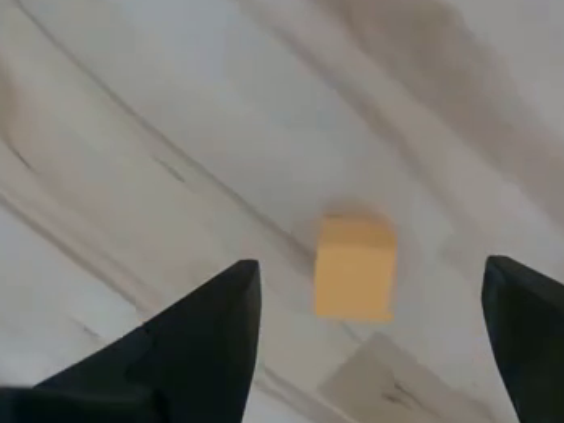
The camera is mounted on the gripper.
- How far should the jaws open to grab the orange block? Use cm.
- Approximately 2.9 centimetres.
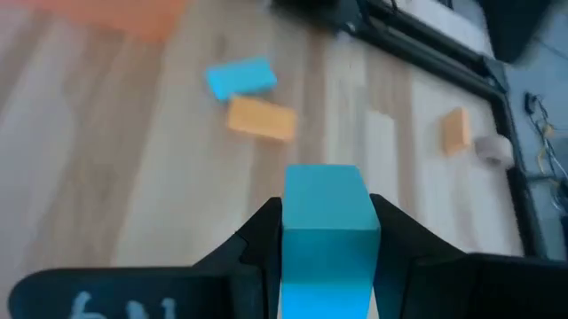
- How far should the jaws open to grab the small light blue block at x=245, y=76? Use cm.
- Approximately 3.3 centimetres.
